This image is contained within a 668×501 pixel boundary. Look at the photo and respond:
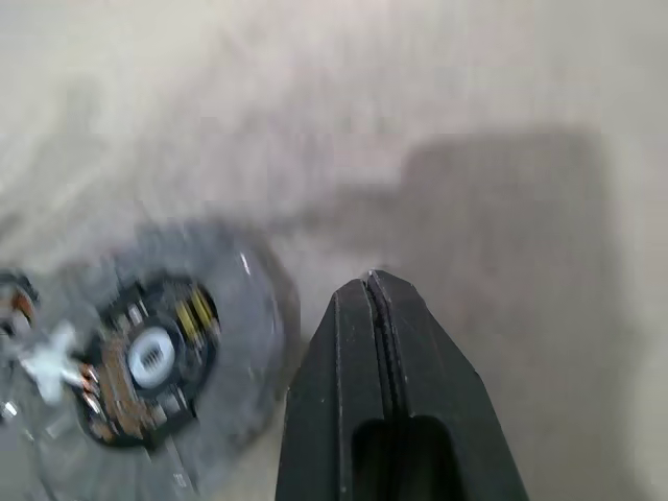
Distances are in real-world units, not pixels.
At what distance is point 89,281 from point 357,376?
132 mm

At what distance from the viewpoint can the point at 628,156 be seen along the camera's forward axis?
104 mm

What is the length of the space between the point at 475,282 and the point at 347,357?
2.23 inches

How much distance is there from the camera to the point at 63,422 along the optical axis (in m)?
0.127

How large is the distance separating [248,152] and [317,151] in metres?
0.034

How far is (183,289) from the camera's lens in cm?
12.9

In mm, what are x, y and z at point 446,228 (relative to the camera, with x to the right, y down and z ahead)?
(33, -7, 119)

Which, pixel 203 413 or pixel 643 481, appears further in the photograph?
pixel 203 413

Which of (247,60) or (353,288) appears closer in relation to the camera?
(353,288)

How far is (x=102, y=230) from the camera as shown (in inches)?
7.41

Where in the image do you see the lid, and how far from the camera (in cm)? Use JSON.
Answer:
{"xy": [158, 356], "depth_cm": 12.2}

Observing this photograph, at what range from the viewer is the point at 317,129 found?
155mm

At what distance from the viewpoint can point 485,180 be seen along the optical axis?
0.390ft

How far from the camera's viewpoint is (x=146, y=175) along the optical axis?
7.65 inches

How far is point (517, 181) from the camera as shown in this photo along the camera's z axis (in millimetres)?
114

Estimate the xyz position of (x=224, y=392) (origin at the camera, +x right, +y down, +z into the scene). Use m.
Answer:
(-0.031, 0.041, 0.119)

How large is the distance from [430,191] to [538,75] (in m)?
0.048
